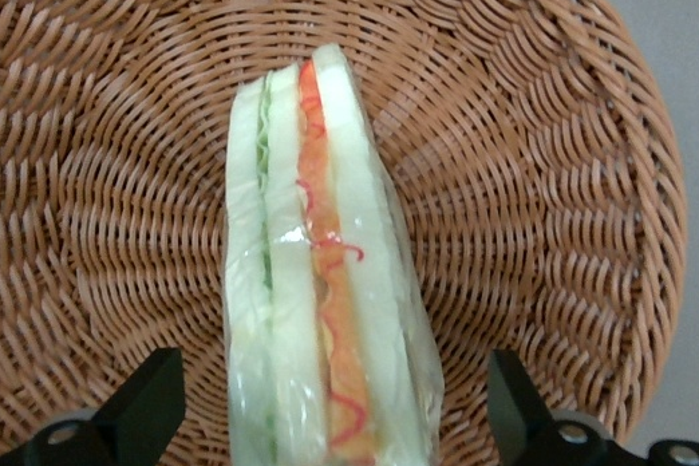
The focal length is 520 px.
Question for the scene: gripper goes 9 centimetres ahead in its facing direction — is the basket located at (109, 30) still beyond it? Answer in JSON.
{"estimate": false}
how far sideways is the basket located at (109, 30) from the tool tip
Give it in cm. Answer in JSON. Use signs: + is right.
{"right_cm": -9.7}
